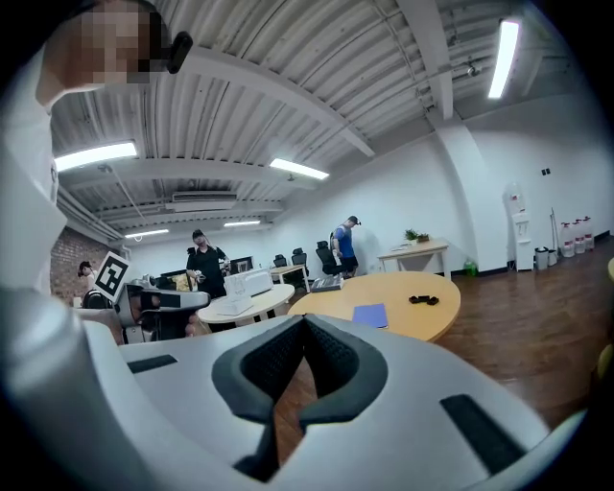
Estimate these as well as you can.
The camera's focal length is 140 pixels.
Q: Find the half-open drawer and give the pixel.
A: I don't see any half-open drawer in this image.
